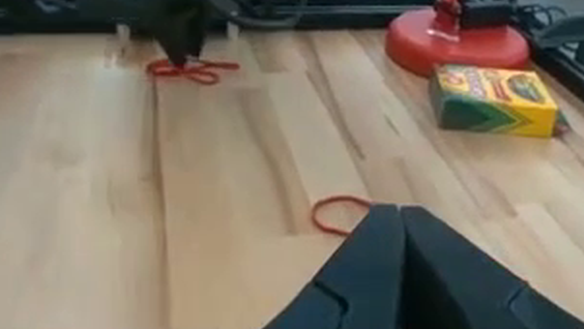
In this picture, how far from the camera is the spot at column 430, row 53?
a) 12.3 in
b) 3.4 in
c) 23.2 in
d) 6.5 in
c) 23.2 in
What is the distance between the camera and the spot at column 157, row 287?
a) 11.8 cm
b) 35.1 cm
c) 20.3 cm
b) 35.1 cm
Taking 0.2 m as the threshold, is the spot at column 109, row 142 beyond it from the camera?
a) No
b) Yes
b) Yes
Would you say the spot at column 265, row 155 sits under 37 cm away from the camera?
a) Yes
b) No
b) No
